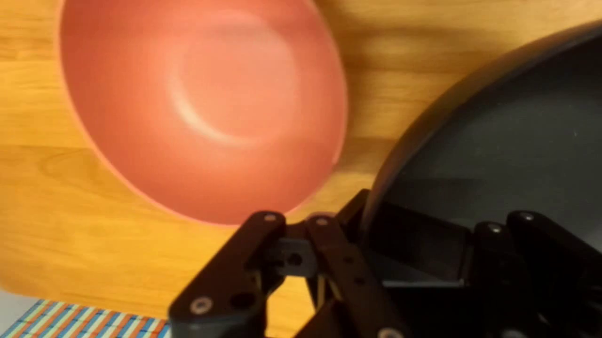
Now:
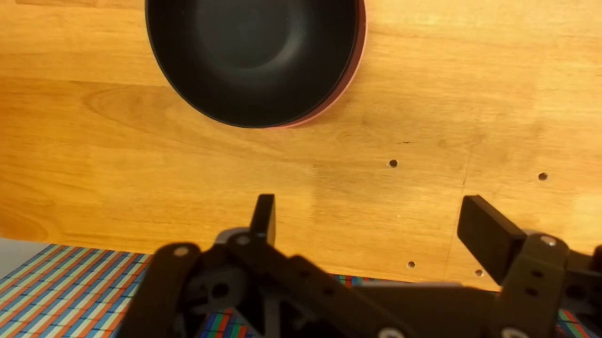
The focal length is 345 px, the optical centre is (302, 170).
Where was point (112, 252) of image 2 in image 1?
hidden
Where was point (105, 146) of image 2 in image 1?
[75, 212]
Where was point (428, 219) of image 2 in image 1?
hidden
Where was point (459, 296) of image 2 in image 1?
on the gripper
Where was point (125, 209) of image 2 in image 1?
[113, 274]
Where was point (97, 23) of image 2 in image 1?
[25, 79]
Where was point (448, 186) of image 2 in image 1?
hidden
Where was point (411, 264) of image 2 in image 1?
out of view
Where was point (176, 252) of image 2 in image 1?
on the gripper
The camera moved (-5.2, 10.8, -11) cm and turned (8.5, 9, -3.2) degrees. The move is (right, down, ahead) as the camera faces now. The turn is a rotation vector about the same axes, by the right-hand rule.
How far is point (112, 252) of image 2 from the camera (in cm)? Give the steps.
Same point in image 1: hidden, so can't triangulate
Estimated depth: about 85.5 cm
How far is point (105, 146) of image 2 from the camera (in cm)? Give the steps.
Same point in image 1: (75, 212)
Lens distortion: small
With the camera's turn undone = (75, 212) rotated by (-8.5, -9, 3.2) degrees = (-25, 258)
Disparity in x = -25 - 105 = -130 px
Pixels from centre = -25 - 302 = -327 px
Depth = (focal length * move right - pixels from centre * move ahead) / disparity = (345 * (-5.2) - (-327) * (-11)) / (-130) = (-1794 - 3597) / (-130) = -5391 / (-130) = 41.5 cm
